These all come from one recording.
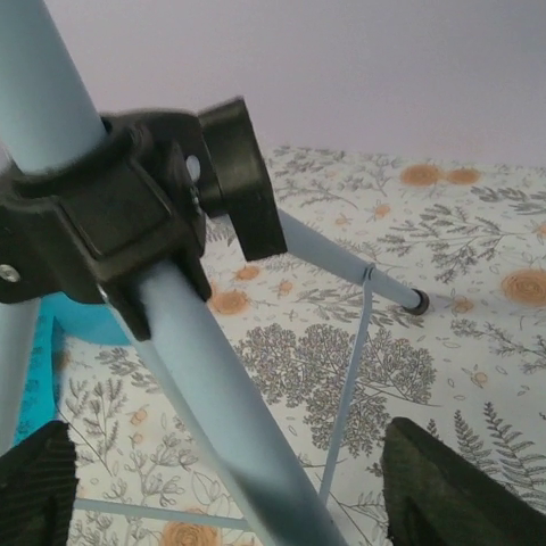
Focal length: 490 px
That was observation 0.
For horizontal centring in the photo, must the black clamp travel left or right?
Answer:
right
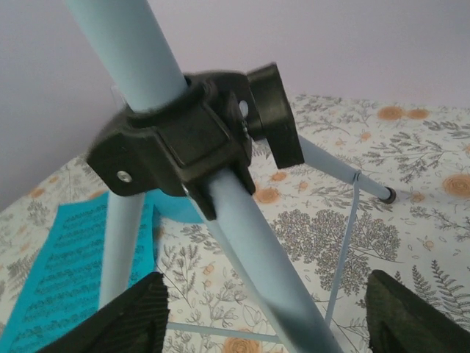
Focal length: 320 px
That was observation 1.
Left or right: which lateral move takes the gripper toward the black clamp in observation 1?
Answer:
left
